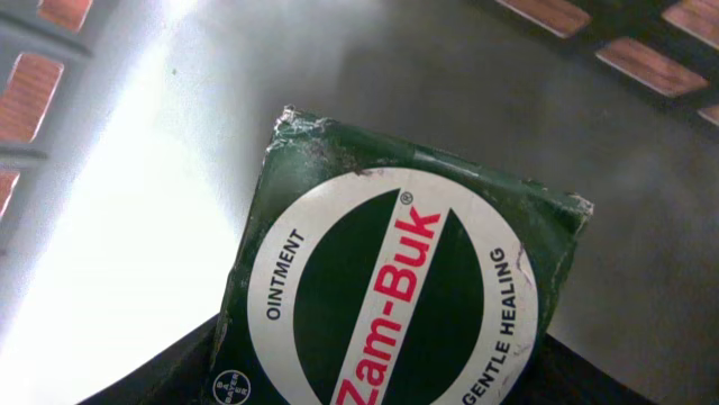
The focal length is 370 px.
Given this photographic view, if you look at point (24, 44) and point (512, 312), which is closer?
point (512, 312)

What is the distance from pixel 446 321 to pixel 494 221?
0.021 meters

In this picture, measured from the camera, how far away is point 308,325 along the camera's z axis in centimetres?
7.2

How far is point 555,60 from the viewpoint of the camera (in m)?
0.124

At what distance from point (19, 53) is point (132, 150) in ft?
0.131

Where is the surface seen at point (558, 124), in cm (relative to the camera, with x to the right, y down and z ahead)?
(6.9, -2.8, 12.7)

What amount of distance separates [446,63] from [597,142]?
0.195 feet

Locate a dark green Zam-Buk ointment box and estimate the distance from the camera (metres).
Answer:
(393, 282), 0.071 metres

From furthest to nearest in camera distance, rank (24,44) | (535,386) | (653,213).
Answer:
(653,213)
(24,44)
(535,386)

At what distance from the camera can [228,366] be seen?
0.072 m

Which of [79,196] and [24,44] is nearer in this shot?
[24,44]

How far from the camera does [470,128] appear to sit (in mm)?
129

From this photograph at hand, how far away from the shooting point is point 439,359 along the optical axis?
0.071 meters

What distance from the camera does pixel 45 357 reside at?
5.49 inches

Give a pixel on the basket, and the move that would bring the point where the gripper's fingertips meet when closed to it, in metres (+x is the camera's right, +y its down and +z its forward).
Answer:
[67, 68], offset (-0.094, -0.077, 0.022)

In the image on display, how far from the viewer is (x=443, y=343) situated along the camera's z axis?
0.231 feet

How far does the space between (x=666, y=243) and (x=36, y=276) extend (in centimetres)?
23.2

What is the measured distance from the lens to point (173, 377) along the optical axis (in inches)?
2.70

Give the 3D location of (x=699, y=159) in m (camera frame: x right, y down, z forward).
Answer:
(0.116, -0.015, 0.125)
